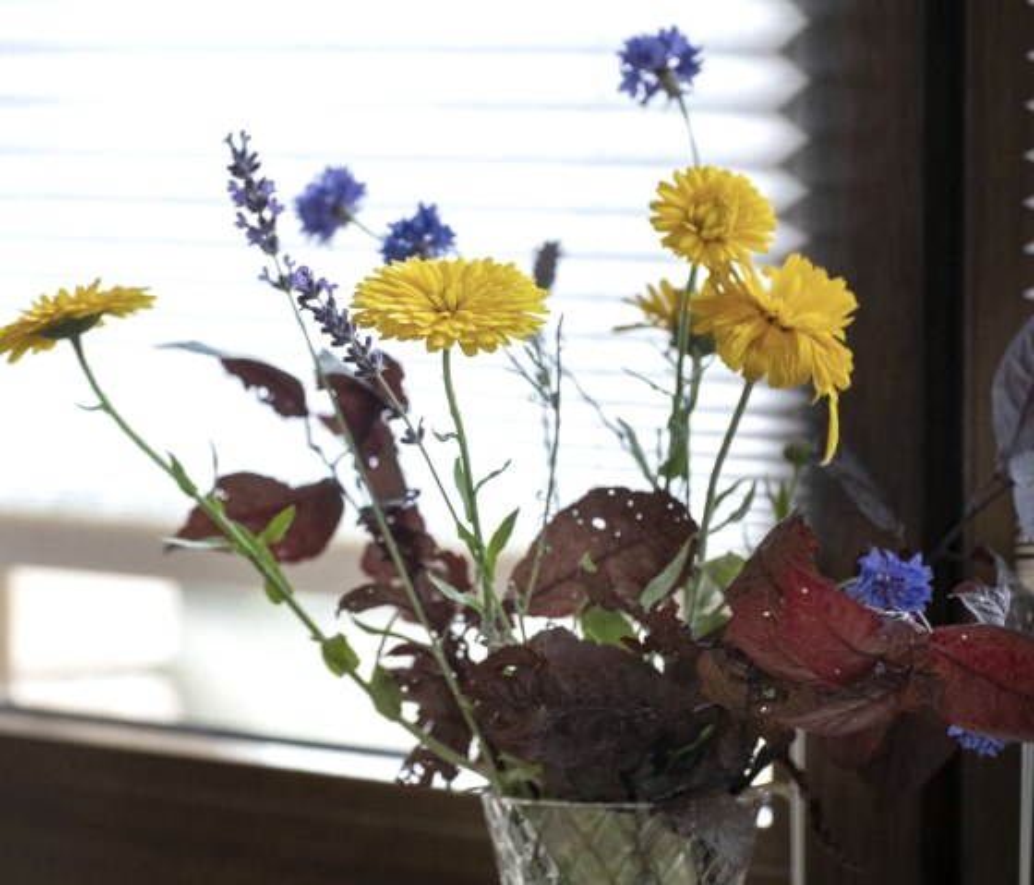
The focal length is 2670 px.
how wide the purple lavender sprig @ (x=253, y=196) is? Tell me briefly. The purple lavender sprig @ (x=253, y=196): about 1.3 cm.
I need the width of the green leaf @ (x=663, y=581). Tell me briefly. About 0.6 cm.
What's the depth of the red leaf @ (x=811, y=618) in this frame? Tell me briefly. 72.9 cm, roughly.
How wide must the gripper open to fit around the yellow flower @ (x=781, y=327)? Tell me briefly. Around 5.0 cm across.
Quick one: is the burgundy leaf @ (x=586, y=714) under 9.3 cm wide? yes
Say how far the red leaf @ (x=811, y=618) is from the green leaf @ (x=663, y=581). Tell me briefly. Approximately 9.8 cm.
